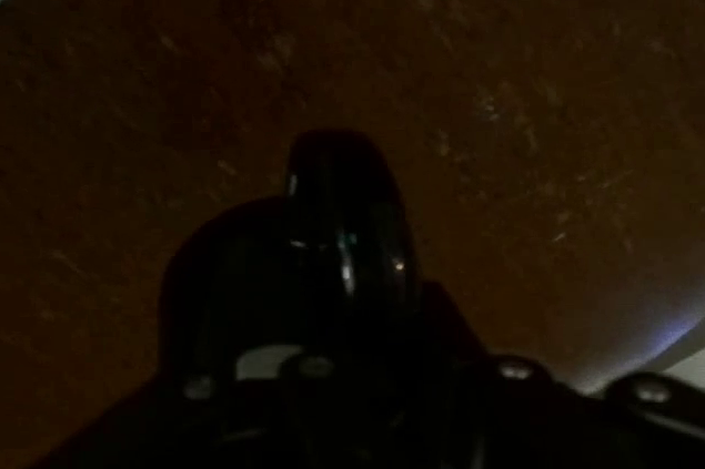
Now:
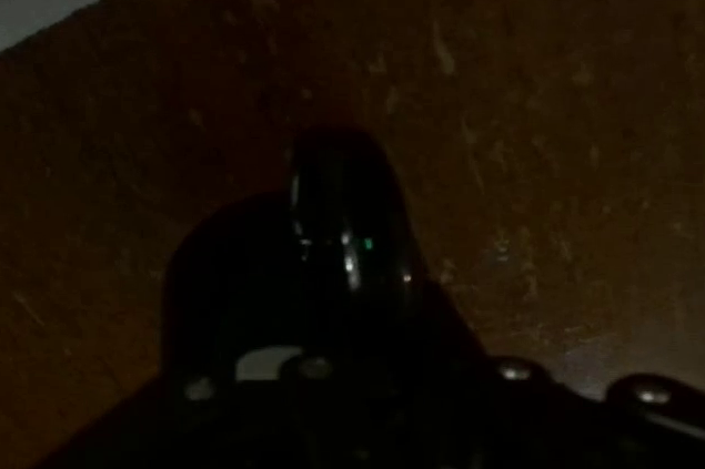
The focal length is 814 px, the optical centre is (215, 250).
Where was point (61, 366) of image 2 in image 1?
[112, 315]
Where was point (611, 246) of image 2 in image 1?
[596, 81]
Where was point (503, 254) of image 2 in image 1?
[492, 112]
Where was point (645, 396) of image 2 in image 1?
on the gripper
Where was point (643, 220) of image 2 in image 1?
[619, 46]
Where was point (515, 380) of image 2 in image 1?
on the gripper
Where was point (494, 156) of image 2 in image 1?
[453, 16]
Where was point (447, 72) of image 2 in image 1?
out of view
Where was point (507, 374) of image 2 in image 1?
on the gripper
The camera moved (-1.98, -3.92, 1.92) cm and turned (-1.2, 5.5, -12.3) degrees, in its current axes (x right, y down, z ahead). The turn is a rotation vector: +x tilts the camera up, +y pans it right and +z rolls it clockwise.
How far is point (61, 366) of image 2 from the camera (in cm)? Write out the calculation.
In image 1: (112, 315)
Lens distortion: small
Corrected for the turn = (112, 315) rotated by (1.2, -5.5, 12.3) degrees = (22, 267)
Disparity in y = 267 - 366 = -99 px
Pixels from centre = 267 - 250 = 17 px
Depth = (focal length * move down - pixels from centre * move ahead) / disparity = (814 * (-3.92) - 17 * 1.92) / (-99) = (-3190.88 - 32.64) / (-99) = -3223.52 / (-99) = 32.6 cm
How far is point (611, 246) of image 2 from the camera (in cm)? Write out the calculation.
In image 1: (596, 81)
Lens distortion: small
Corrected for the turn = (596, 81) rotated by (1.2, -5.5, 12.3) degrees = (534, 144)
Disparity in y = 144 - 246 = -102 px
Pixels from centre = 144 - 250 = -106 px
Depth = (focal length * move down - pixels from centre * move ahead) / disparity = (814 * (-3.92) - (-106) * 1.92) / (-102) = (-3190.88 - (-203.52)) / (-102) = -2987.36 / (-102) = 29.3 cm
